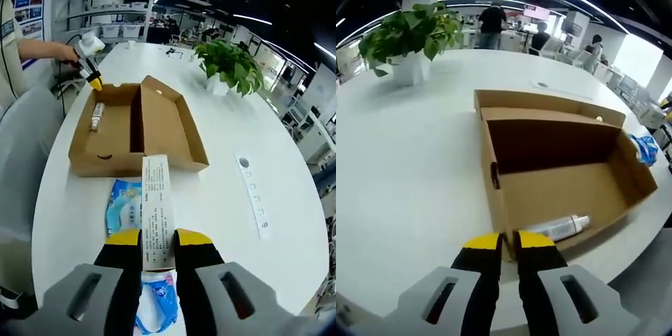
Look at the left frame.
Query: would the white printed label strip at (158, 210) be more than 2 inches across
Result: no
